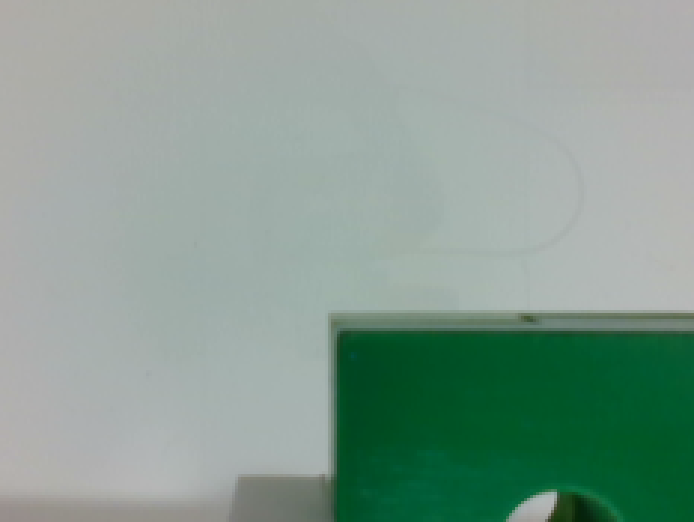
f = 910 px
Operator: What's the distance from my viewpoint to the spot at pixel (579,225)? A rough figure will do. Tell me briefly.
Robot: Roughly 0.37 m.
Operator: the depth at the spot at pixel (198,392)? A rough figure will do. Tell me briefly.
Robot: Its depth is about 0.36 m.
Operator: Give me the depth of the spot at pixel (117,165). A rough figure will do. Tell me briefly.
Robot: 0.36 m or so.
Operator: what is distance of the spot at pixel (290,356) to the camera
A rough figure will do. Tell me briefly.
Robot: It's 0.37 m away.
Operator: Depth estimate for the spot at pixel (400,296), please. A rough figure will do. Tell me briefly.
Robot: Roughly 0.37 m.
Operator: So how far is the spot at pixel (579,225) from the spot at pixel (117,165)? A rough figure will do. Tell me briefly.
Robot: I get 0.19 m.
